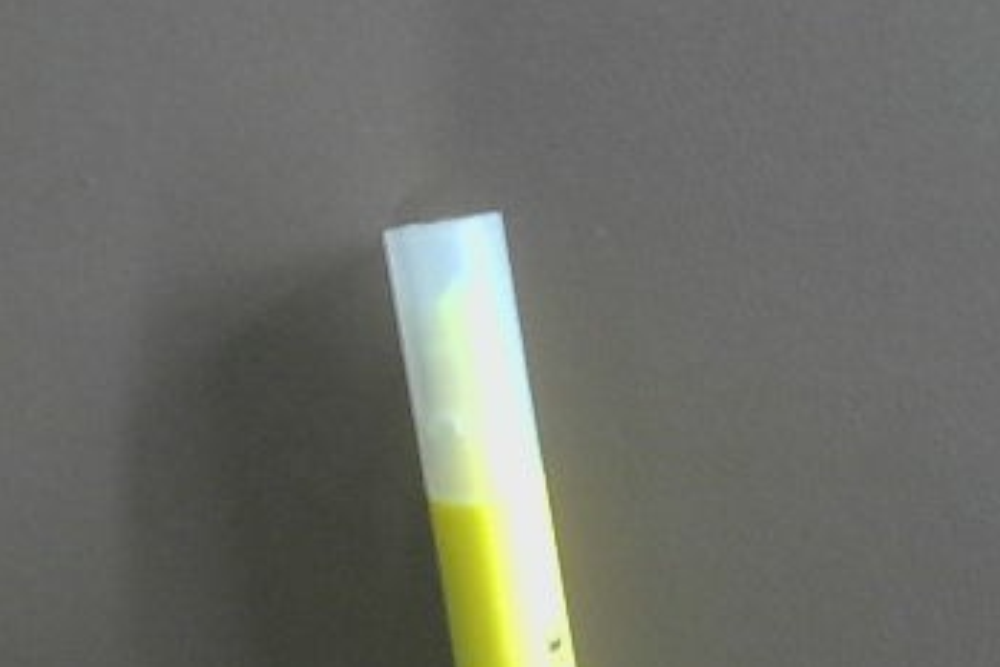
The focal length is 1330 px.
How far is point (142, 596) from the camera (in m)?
0.181
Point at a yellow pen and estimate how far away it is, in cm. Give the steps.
Position in the image: (452, 271)
Opposite edges: (441, 568), (555, 549)
Size in pixels = sqrt((555 - 441)^2 + (568 - 549)^2) = 116 px
Physical size ≈ 1.5 cm
Distance from the camera = focal length * physical size / size in pixels = 1330 * 1.5 / 116 = 17.2 cm
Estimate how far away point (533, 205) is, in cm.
18.2
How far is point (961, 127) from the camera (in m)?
0.184
